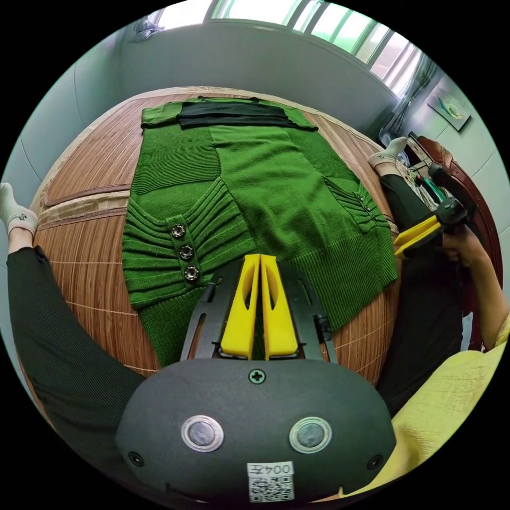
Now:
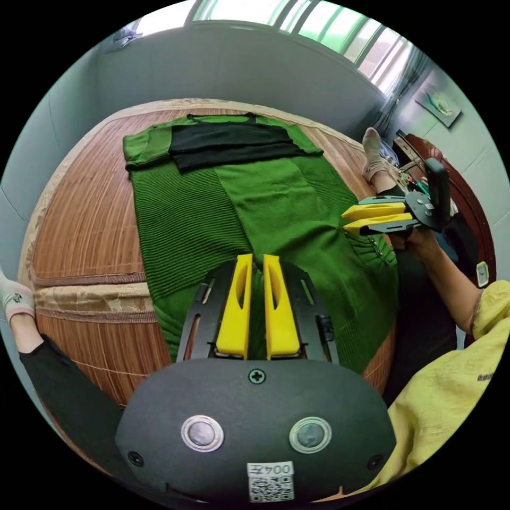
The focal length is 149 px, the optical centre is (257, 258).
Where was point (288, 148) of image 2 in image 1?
[281, 121]
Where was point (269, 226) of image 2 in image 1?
[243, 160]
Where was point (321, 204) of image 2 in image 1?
[302, 158]
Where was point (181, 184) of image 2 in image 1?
[181, 134]
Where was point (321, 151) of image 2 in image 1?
[316, 128]
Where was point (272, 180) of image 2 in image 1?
[257, 136]
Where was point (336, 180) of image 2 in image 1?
[326, 148]
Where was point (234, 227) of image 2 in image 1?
[212, 158]
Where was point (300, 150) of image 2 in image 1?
[293, 123]
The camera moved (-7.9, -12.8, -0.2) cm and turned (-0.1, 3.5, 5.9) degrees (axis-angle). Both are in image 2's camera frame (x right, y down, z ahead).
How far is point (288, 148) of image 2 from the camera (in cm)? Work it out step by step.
Same point in image 1: (281, 121)
Lens distortion: too large to triangulate
Depth: about 36.4 cm
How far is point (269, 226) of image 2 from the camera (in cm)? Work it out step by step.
Same point in image 1: (243, 160)
Lens distortion: too large to triangulate
Depth: about 24.7 cm
